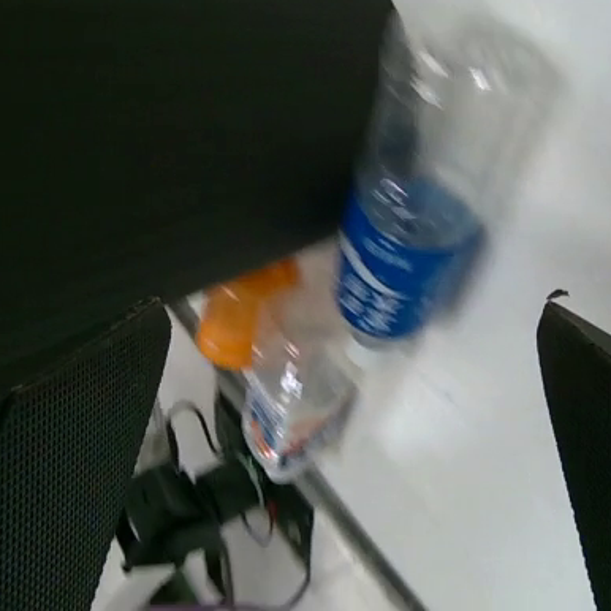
how far do the fingers have to go forward to get to the orange bottle
~18.0 centimetres
What's the horizontal offset of the orange bottle from the tool tip in this view?
11.0 centimetres to the left
